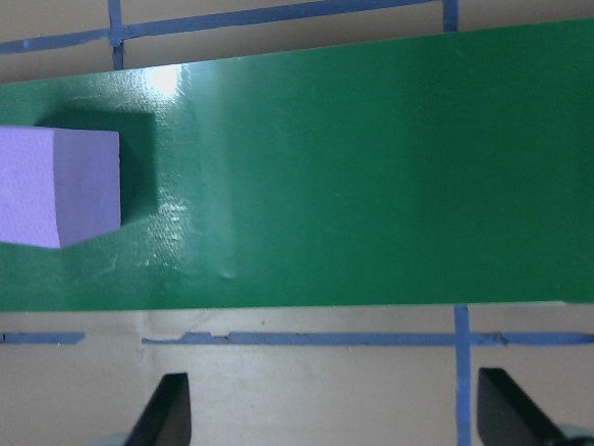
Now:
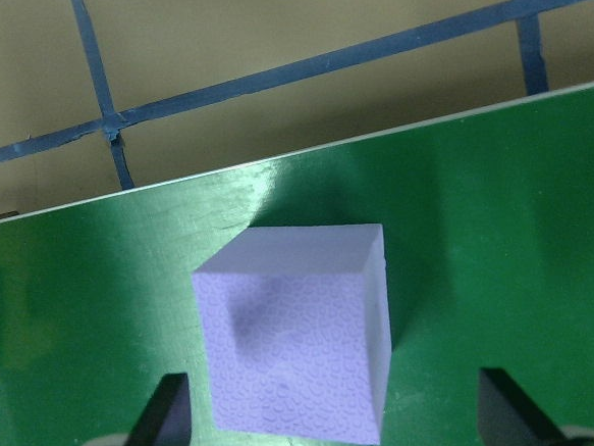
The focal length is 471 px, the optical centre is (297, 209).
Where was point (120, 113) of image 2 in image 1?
[126, 26]
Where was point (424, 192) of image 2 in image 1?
[361, 91]
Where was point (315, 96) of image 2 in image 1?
[289, 35]
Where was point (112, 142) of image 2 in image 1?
[114, 48]
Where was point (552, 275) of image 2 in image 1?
[440, 161]
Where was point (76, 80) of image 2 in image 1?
out of view
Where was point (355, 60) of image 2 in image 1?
[324, 12]
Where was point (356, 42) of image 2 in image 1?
out of view
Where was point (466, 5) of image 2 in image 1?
out of view
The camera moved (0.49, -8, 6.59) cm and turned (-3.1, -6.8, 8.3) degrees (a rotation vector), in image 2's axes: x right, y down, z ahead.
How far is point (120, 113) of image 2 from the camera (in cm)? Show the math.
In image 1: (126, 26)
Lens distortion: small
Without the rotation = (126, 26) rotated by (3.1, 6.8, -8.3) degrees = (158, 26)
Parallax in y = 26 - 113 = -87 px
Pixels from centre = 26 - 209 = -183 px
Depth = (focal length * move down - pixels from centre * move ahead) / parallax = (471 * (-8) - (-183) * 6.59) / (-87) = (-3768 - (-1205.97)) / (-87) = -2562.03 / (-87) = 29.4 cm
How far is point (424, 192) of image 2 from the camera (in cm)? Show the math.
In image 1: (361, 91)
Lens distortion: small
Without the rotation = (361, 91) rotated by (3.1, 6.8, -8.3) degrees = (400, 48)
Parallax in y = 48 - 192 = -144 px
Pixels from centre = 48 - 209 = -161 px
Depth = (focal length * move down - pixels from centre * move ahead) / parallax = (471 * (-8) - (-161) * 6.59) / (-144) = (-3768 - (-1060.99)) / (-144) = -2707.01 / (-144) = 18.8 cm
